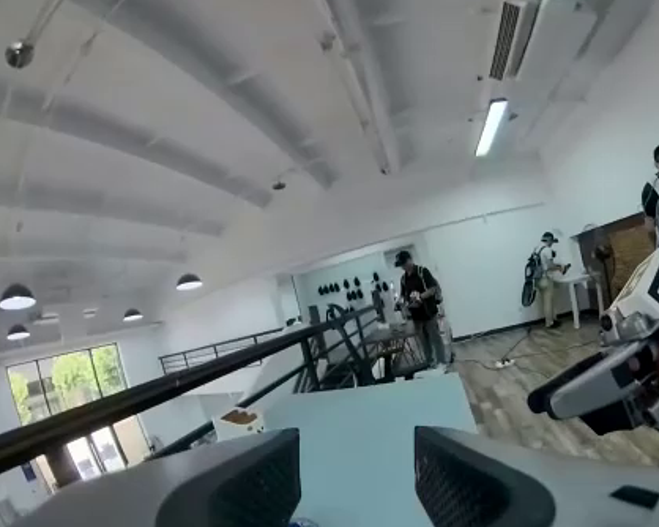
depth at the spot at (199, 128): 3.1 metres
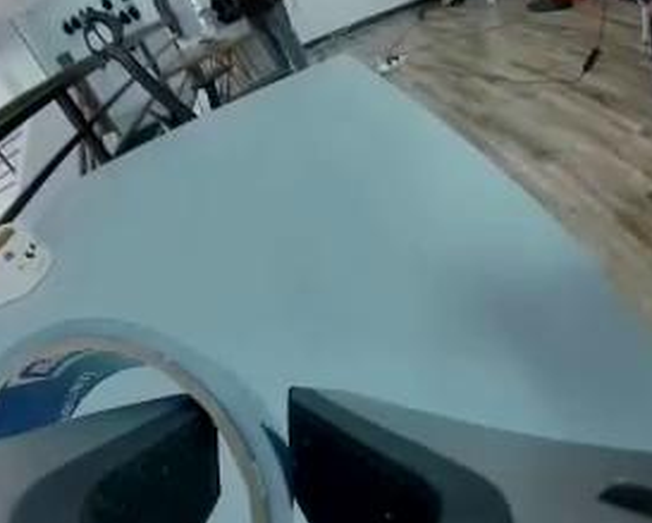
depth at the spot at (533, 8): 2.6 metres
